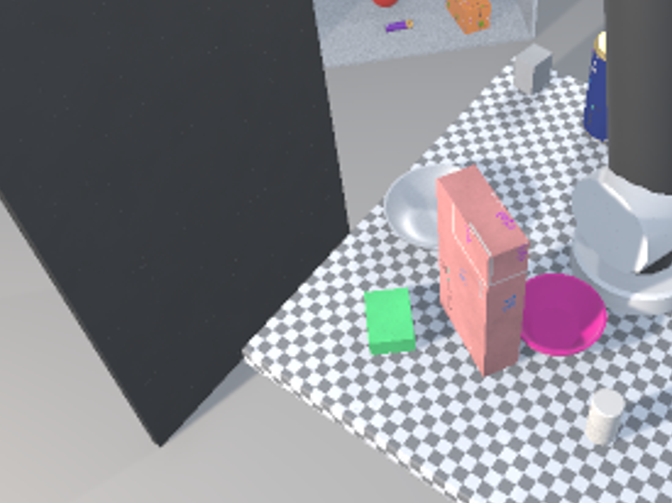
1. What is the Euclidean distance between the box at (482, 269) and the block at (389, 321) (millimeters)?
167
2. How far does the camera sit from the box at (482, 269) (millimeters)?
671
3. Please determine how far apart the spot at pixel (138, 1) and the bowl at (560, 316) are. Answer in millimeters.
611
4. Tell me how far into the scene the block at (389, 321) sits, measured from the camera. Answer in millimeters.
816
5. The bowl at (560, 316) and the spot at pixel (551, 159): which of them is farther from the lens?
spot at pixel (551, 159)
